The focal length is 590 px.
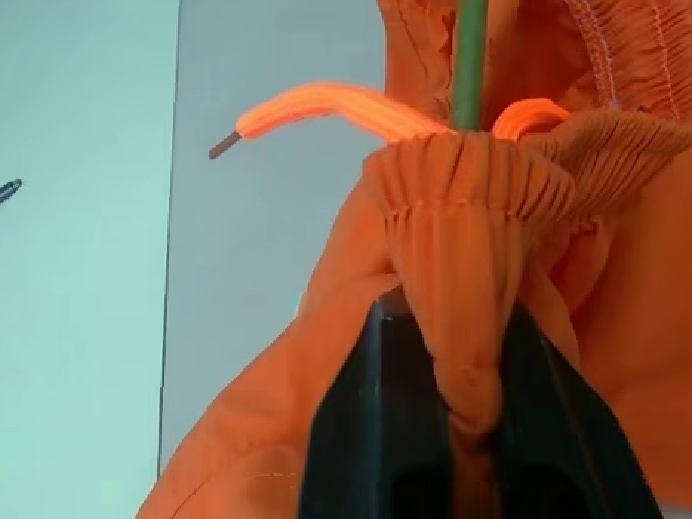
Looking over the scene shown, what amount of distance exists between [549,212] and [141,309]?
33.1cm

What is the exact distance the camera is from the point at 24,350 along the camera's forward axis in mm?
403

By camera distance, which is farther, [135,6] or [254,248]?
[135,6]

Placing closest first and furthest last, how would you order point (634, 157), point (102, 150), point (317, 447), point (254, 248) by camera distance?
point (317, 447) → point (634, 157) → point (254, 248) → point (102, 150)

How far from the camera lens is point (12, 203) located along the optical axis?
491 millimetres

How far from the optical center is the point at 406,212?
2.66 inches

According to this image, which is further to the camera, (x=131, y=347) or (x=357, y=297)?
(x=131, y=347)

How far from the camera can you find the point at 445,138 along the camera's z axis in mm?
66

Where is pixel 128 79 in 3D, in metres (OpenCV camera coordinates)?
(-0.175, -0.146, 0.484)

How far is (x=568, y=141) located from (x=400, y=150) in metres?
0.034

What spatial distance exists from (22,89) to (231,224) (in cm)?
34.9

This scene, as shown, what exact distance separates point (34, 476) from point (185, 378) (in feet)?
0.381

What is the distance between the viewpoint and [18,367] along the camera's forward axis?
399 millimetres

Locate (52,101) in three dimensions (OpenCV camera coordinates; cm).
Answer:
(-25.8, -13.9, 53.1)

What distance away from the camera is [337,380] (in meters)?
0.066

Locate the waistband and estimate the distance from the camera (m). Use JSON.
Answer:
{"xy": [464, 209], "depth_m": 0.065}

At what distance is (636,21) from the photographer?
115mm

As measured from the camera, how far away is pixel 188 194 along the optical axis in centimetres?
38.6

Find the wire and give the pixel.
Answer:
(473, 18)
